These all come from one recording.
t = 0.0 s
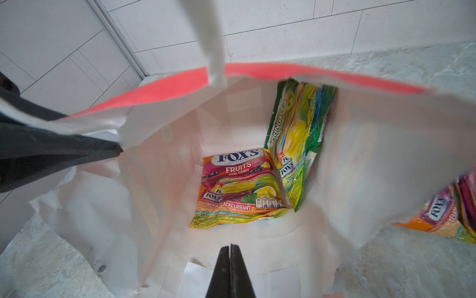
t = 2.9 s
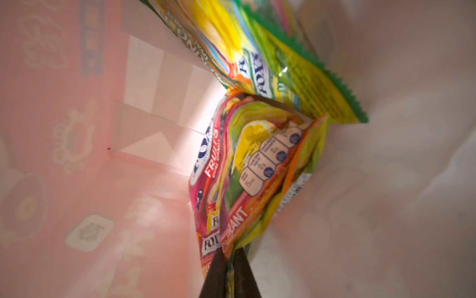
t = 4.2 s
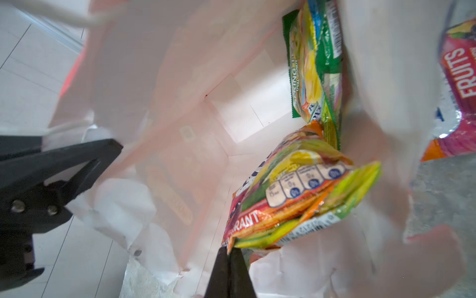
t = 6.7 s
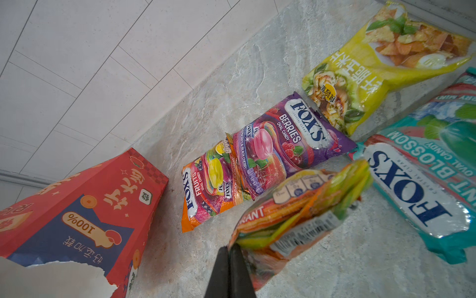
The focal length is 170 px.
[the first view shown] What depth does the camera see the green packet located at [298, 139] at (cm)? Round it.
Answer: ~22cm
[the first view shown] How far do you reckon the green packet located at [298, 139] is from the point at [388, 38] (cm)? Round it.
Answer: ~40cm
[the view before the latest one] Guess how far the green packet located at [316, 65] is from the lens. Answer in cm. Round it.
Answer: ~14cm
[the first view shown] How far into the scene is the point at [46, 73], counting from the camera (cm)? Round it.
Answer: ~47cm
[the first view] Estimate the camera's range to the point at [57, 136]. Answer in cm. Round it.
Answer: ~9cm
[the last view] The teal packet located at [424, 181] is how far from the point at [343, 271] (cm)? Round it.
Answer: ~12cm
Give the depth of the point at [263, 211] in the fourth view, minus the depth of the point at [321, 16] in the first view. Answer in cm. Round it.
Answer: -31cm
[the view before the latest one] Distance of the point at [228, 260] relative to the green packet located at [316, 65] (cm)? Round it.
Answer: ~15cm
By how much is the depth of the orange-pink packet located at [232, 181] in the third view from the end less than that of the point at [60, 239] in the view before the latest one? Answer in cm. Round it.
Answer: 40cm
